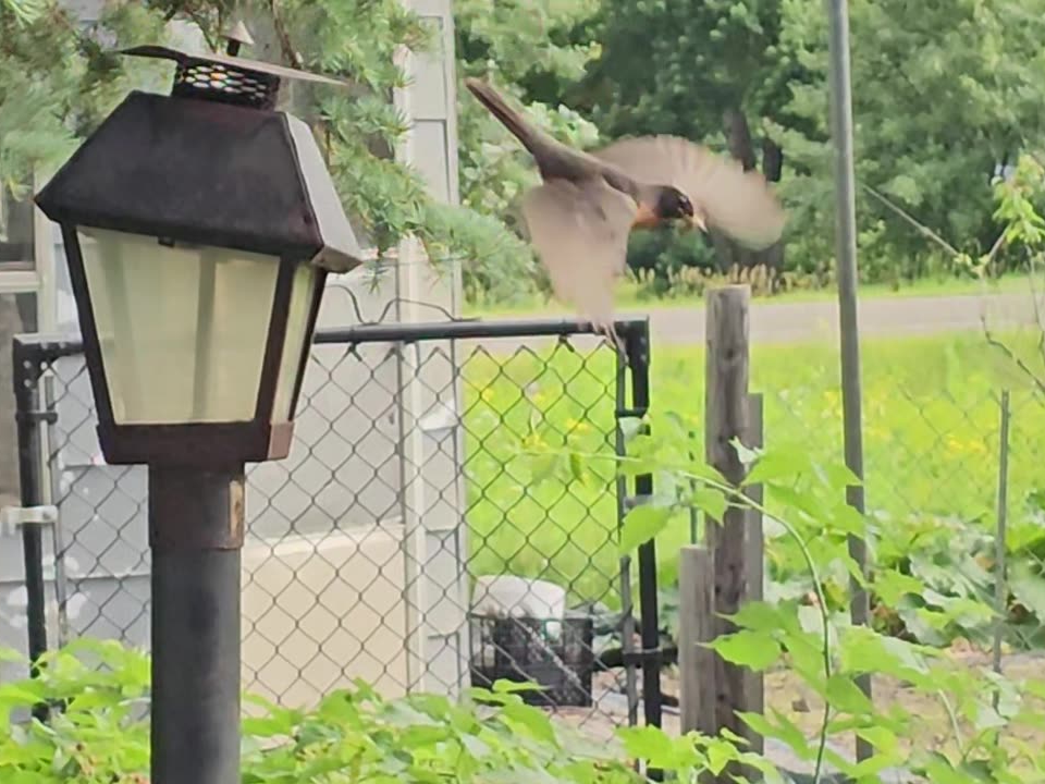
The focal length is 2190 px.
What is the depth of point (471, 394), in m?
4.767
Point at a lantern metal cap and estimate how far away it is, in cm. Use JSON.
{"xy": [205, 182], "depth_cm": 215.0}
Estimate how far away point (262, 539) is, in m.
4.562
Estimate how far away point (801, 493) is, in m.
2.561
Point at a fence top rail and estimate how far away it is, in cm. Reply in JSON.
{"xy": [366, 332], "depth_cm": 357.5}
